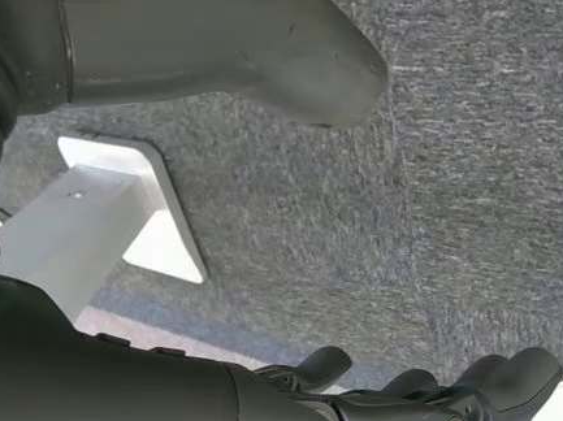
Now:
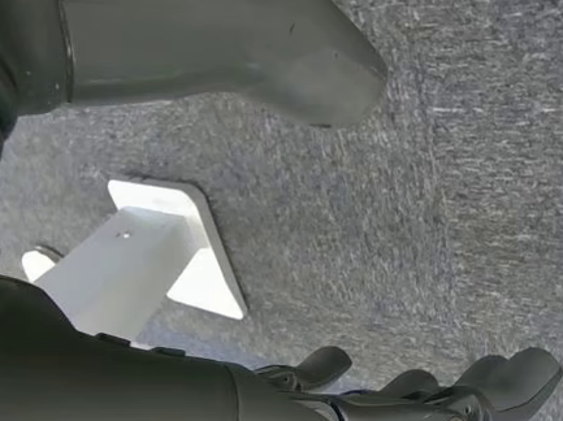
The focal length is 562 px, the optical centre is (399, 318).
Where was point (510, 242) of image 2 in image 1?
[469, 205]
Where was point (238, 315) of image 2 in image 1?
[198, 279]
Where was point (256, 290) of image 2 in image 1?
[216, 253]
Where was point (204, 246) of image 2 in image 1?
[161, 207]
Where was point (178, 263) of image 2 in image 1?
[134, 224]
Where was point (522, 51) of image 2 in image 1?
[482, 8]
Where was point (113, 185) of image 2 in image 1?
[64, 142]
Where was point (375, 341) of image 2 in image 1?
[336, 305]
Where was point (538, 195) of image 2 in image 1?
[498, 158]
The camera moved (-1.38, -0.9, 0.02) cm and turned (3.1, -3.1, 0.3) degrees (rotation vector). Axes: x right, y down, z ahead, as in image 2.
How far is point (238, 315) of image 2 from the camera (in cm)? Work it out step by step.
Same point in image 1: (198, 279)
Lens distortion: small
With the camera's turn undone = (198, 279) rotated by (-3.1, 3.1, -0.3) degrees = (232, 311)
Disparity in x = 232 - 238 = -6 px, too small to triangulate
Depth ≈ 114.5 cm
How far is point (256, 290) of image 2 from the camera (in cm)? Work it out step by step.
Same point in image 1: (216, 253)
Lens distortion: small
With the camera's turn undone = (216, 253) rotated by (-3.1, 3.1, -0.3) degrees = (250, 285)
Disparity in x = 250 - 256 = -6 px, too small to triangulate
Depth ≈ 110.0 cm
